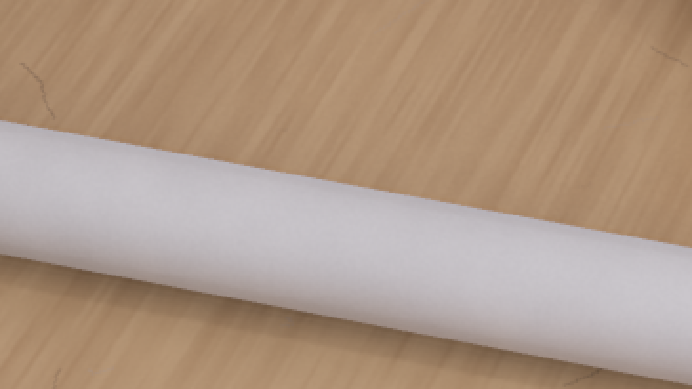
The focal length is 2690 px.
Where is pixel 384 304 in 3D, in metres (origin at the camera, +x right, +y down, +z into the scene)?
(0.007, 0.020, 0.485)

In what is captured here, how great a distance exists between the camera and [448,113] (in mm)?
537

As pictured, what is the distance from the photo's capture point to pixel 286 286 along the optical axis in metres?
0.488

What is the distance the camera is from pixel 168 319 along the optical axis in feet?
1.648

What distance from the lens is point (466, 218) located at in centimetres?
48.5

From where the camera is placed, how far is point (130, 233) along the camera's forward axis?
0.490 m

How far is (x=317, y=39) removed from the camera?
55.2cm

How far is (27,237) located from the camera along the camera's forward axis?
0.496 metres

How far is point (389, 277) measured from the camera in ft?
1.582

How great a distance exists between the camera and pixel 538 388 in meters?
0.491
